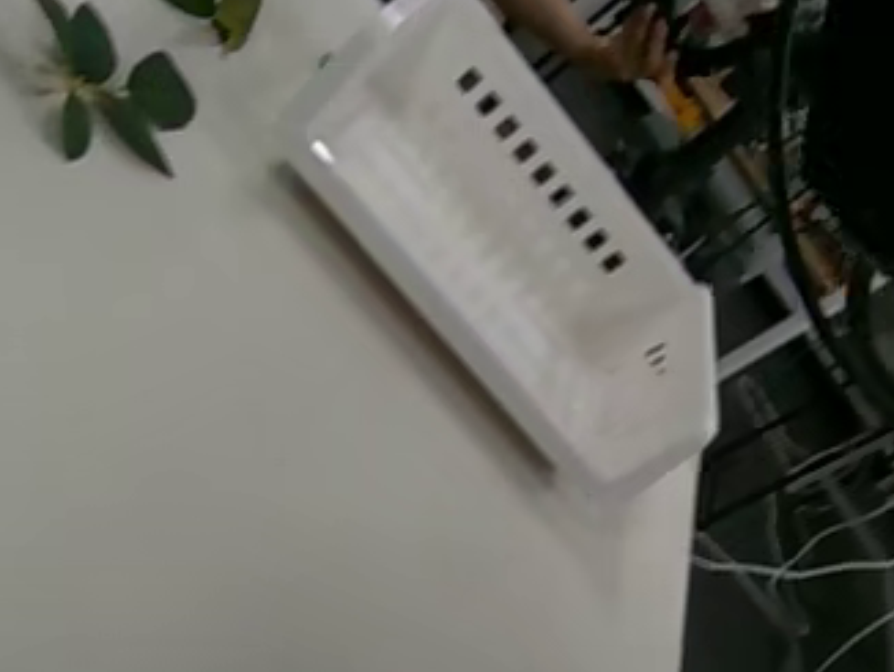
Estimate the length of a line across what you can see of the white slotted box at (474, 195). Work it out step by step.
True size ≈ 36.2 cm
Edge pixels: (354, 38), (680, 463)
Size in the image = √((680 - 354)² + (463 - 38)²) = 536 px
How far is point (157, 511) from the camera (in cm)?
47.5
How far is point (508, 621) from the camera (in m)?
0.660
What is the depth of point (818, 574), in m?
3.741
